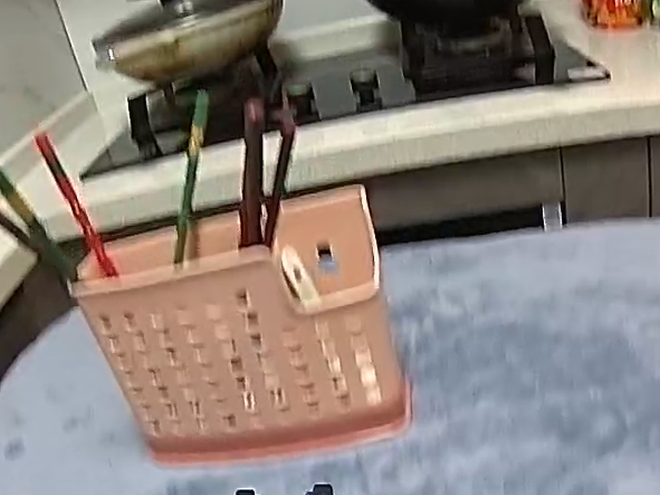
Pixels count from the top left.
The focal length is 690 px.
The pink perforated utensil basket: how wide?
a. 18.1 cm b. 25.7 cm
a
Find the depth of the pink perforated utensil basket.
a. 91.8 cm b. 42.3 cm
b
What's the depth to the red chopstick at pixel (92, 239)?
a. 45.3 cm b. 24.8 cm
a
